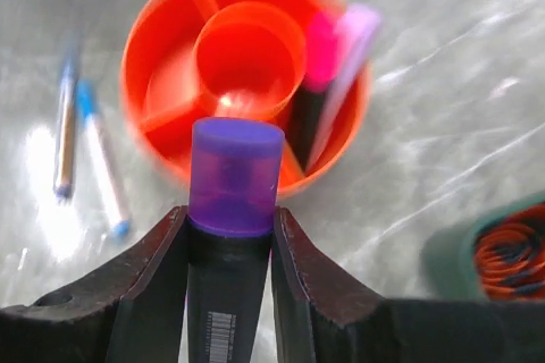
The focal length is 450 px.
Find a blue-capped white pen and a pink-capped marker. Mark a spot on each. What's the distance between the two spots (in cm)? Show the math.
Blue-capped white pen: at (97, 140), depth ≈ 34.6 cm
Pink-capped marker: at (321, 35), depth ≈ 25.4 cm
Gap in the image plane ≈ 16.8 cm
Depth gap = 34.6 - 25.4 = 9.2 cm
Distance = √(gap in the image plane² + depth gap²) = √(16.8² + 9.2²) = 19.2 cm
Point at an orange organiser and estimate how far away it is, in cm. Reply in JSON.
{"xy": [216, 49], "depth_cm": 26.4}
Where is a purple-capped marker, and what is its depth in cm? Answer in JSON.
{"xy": [235, 151], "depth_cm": 11.9}
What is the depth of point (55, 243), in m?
0.335
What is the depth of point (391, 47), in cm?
37.8
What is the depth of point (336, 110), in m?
0.278
